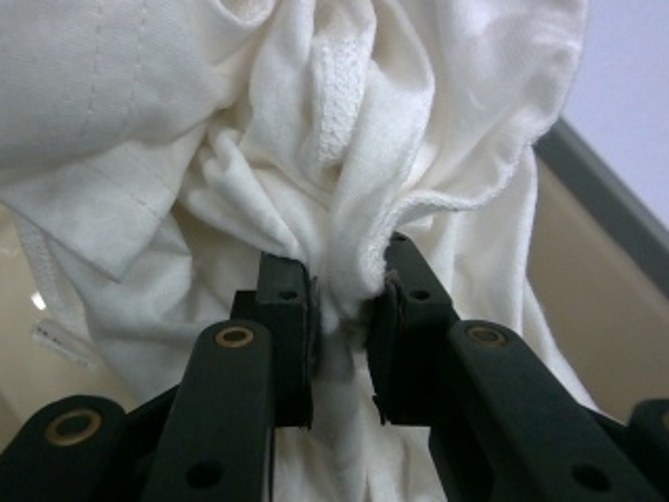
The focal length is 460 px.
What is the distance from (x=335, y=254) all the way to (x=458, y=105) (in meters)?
0.040

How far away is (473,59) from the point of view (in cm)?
9.3

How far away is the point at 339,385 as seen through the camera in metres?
0.095

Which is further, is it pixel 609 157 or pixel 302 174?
pixel 609 157

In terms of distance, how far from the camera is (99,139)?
87 millimetres

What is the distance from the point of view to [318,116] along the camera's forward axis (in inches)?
3.58

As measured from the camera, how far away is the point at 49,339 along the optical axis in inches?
6.53

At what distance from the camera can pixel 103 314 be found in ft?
0.320

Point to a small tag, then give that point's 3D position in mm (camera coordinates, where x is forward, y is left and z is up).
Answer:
(61, 346), at (166, 106, -37)

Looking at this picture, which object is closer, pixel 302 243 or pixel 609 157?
pixel 302 243

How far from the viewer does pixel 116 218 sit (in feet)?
0.295

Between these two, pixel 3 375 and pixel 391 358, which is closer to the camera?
pixel 391 358

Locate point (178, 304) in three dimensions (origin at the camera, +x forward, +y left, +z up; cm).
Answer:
(10.6, 3.8, -1.3)

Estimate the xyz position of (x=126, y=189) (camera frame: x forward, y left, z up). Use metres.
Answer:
(0.091, 0.044, 0.013)

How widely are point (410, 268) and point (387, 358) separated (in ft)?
0.060

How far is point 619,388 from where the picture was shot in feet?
0.696

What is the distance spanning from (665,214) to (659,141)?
0.123 feet

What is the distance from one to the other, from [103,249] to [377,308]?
57 millimetres
